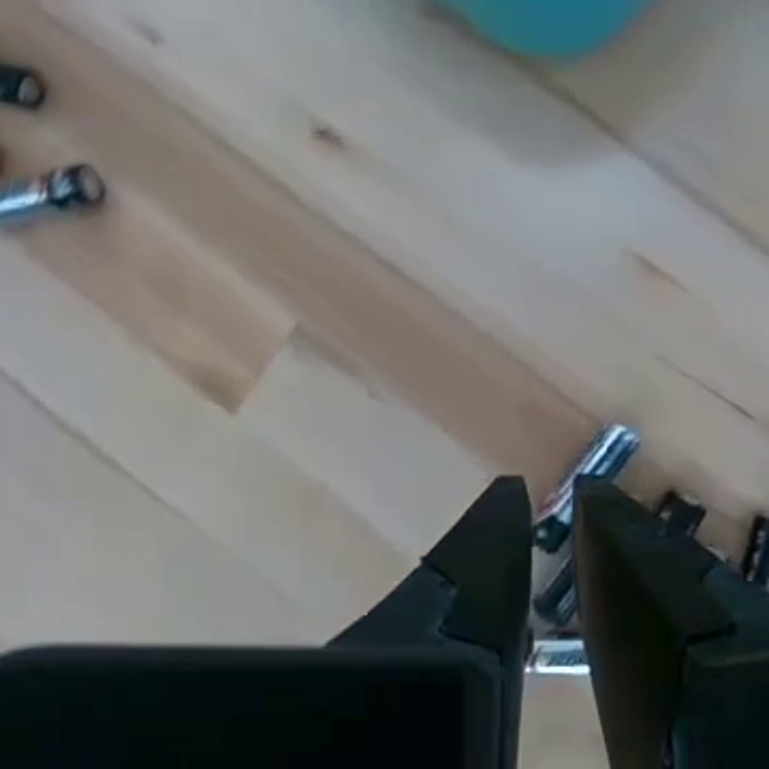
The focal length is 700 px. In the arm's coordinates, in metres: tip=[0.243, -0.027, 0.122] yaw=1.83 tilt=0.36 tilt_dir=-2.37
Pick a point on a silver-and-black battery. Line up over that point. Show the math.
Silver-and-black battery: pixel (614, 445)
Spot straight below the gripper: (579, 429)
Offset right in the image: about 0.011 m
Offset up in the image: about -0.004 m
Image right, in the arm's axes = (cos(yaw), sin(yaw)) = (cos(1.83), sin(1.83)) = (-0.256, 0.967)
Image up, in the arm's axes = (-sin(yaw), cos(yaw)) = (-0.967, -0.256)
Move = offset right * image right + offset up * image up = 0.011 * (-0.256, 0.967) + (-0.004) * (-0.967, -0.256) = (0.001, 0.012) m
Target = tip + move = (0.243, -0.027) + (0.001, 0.012) = (0.244, -0.015) m
Distance to move = sqrt(0.001^2 + 0.012^2) = 0.012 m
Lined up before moving (within 0.02 m)? 0.012 < 0.02, so yes
